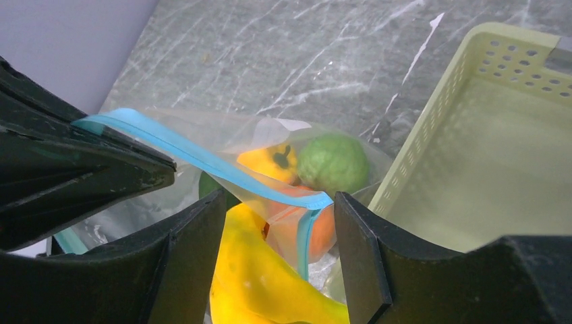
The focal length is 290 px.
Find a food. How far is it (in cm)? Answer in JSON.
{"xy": [332, 158], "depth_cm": 28.9}
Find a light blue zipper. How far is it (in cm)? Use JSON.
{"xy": [124, 119], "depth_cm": 12.8}
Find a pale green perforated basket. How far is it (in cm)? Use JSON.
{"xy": [475, 187], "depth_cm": 30.9}
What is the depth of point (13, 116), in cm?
10.3
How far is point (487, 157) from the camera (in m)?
0.309
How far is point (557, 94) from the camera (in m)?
0.279
